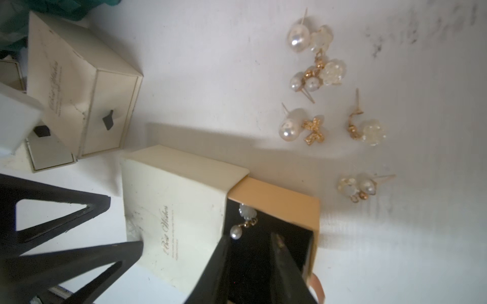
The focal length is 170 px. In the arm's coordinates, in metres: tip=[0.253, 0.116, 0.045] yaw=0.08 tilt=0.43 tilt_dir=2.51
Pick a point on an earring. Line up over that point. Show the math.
Earring: at (247, 212)
Where the gripper would land: (247, 243)
Offset right in the picture ≈ 0.000 m
Offset up in the picture ≈ 0.018 m
Picture right, in the arm's axes = (cos(yaw), sin(yaw)) = (cos(0.08), sin(0.08)) = (0.997, 0.080)
Picture up, in the arm's axes = (-sin(yaw), cos(yaw)) = (-0.080, 0.997)
Move = offset right × picture right + offset up × picture up = 0.000 × (0.997, 0.080) + 0.018 × (-0.080, 0.997) = (-0.001, 0.018) m
Target = tip + move = (0.253, 0.116) + (-0.001, 0.018) = (0.252, 0.134) m
Distance to move = √((-0.001)² + 0.018²) = 0.018 m
Lined up to begin with (within 0.02 m)? 0.018 < 0.02, so yes
